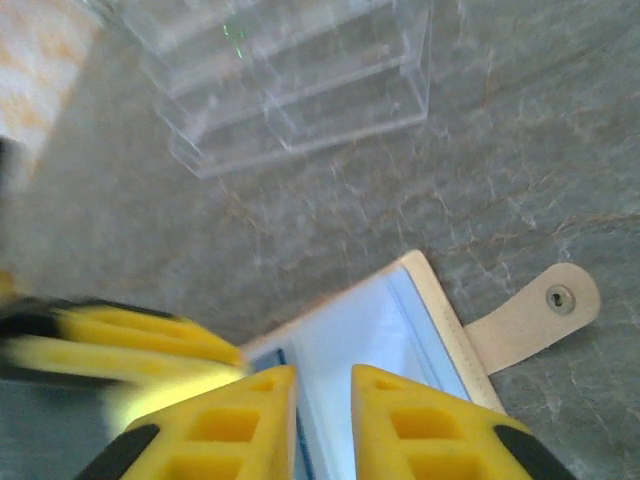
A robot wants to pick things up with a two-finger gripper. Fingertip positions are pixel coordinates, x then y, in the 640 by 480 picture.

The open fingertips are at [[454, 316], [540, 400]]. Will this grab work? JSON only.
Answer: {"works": false, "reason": "slips"}

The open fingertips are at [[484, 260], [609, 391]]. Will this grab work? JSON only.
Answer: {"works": true}

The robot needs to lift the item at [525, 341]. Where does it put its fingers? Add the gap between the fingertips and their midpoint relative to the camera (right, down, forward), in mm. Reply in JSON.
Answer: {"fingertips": [[504, 272], [587, 369]], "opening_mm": 46, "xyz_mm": [86, 32, 153]}

